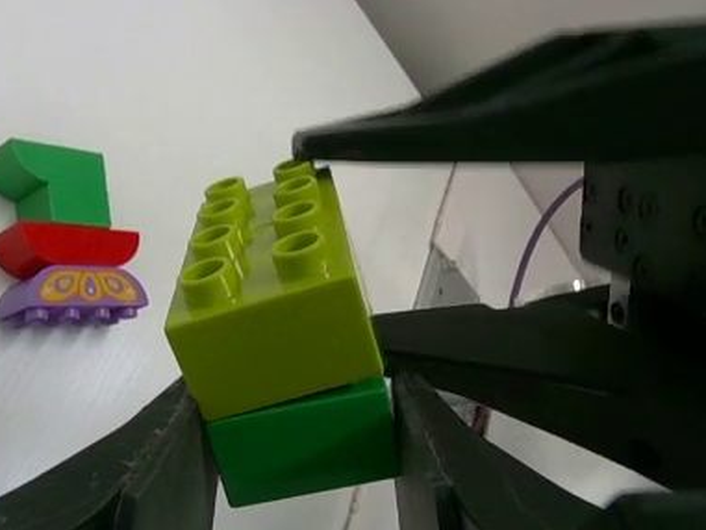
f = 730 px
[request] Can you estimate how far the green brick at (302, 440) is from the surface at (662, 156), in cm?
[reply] approx. 8.0 cm
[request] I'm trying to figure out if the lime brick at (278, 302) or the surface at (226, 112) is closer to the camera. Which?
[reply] the lime brick at (278, 302)
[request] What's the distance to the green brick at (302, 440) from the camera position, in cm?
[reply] approx. 12.5 cm
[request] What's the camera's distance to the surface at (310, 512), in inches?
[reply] approx. 17.6 in
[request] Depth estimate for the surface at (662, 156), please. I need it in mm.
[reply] approx. 129 mm
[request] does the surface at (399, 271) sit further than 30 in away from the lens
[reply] no
